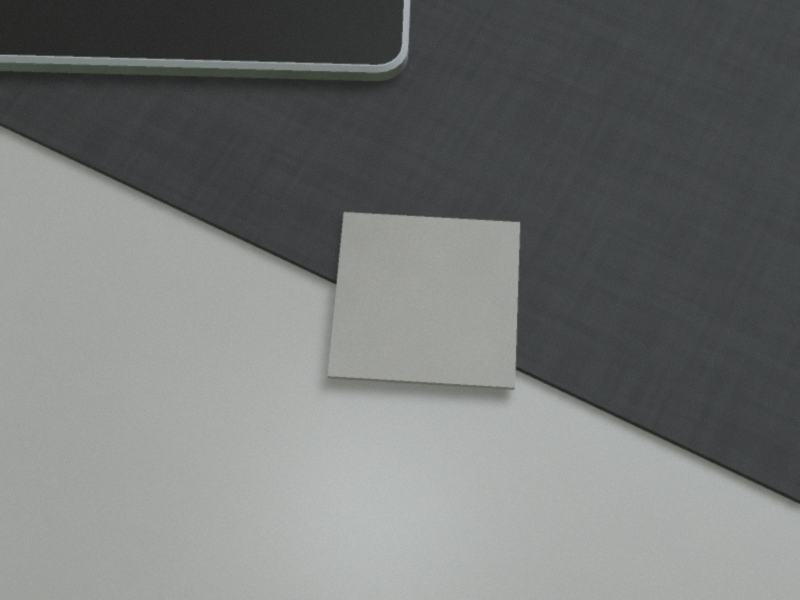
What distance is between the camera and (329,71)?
0.418 m

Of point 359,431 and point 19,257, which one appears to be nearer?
point 359,431

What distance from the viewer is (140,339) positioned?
38.7cm

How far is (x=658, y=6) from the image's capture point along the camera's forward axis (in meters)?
0.436

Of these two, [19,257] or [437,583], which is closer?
[437,583]

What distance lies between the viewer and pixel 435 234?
39.6 centimetres

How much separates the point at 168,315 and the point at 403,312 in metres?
0.074

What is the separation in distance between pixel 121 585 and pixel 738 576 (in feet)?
0.578

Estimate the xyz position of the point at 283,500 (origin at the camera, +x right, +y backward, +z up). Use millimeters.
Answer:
(-34, -365, -59)

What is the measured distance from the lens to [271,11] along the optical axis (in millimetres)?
426

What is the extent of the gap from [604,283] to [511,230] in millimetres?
34

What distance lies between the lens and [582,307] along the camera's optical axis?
388 millimetres

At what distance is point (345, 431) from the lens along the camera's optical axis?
37.4 centimetres

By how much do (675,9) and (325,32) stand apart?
0.123 meters

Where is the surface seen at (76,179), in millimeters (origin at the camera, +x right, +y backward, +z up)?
(-107, -411, 40)

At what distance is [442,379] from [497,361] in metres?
0.018

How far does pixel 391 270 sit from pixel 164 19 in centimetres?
12.1

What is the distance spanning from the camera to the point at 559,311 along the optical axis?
38.7 cm

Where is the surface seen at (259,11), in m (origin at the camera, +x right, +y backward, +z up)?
(-0.048, -0.426, 0.099)

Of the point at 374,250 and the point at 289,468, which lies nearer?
the point at 289,468

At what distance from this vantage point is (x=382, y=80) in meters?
0.422
